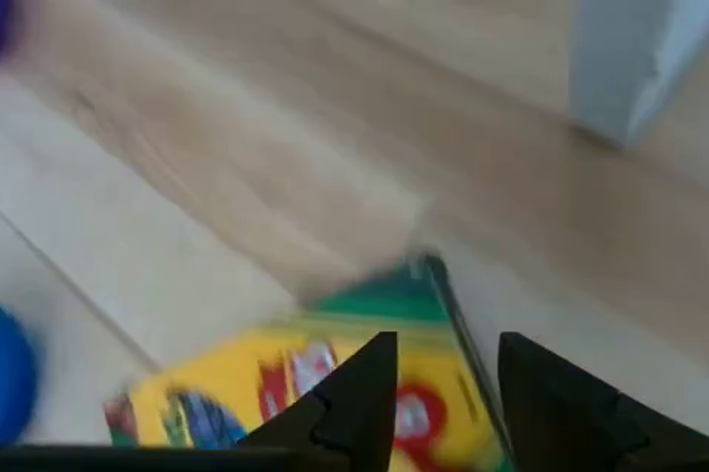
the yellow-and-green cardboard crayon box at pixel (197, 407) offset above or below gripper aim (wrist camera) (millimetres) = 30 down
lateral correction for the yellow-and-green cardboard crayon box at pixel (197, 407) (millimetres) = 70 left
depth at the yellow-and-green cardboard crayon box at pixel (197, 407) (millimetres) = 137
